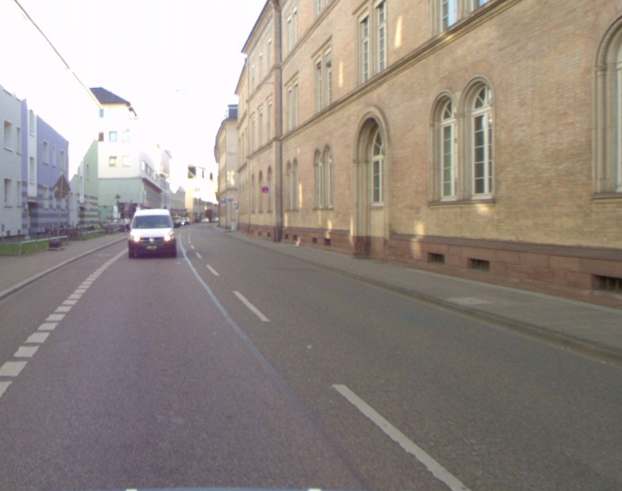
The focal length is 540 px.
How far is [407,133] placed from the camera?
55.9ft

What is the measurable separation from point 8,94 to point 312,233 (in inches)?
618

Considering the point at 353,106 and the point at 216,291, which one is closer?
the point at 216,291

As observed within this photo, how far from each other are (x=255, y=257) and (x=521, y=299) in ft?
35.8

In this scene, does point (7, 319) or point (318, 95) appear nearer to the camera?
point (7, 319)

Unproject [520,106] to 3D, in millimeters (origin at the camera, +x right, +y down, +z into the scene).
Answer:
(3756, -2747, 12374)

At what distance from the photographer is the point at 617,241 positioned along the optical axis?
10.3 meters

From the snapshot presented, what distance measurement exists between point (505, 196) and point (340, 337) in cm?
628

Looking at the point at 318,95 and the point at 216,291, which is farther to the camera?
the point at 318,95

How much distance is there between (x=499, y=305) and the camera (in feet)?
37.1

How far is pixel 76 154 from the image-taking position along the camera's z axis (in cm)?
3767

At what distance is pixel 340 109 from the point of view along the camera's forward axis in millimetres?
22358

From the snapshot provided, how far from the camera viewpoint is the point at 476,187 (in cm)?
1433

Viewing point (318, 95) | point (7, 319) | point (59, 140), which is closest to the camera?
point (7, 319)

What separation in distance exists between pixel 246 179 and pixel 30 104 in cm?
2311

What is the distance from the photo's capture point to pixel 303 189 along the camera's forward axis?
2784 centimetres

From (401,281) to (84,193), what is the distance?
34223 mm

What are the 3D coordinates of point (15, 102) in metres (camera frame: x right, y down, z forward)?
(-14.25, -7.04, 23.38)

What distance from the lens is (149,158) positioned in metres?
72.8

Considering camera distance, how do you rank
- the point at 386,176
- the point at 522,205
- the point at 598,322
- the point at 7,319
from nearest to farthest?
1. the point at 7,319
2. the point at 598,322
3. the point at 522,205
4. the point at 386,176

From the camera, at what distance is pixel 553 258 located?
38.0ft

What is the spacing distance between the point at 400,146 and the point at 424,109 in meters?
1.65

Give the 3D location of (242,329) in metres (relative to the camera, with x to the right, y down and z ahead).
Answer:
(-1.04, 1.21, 7.95)
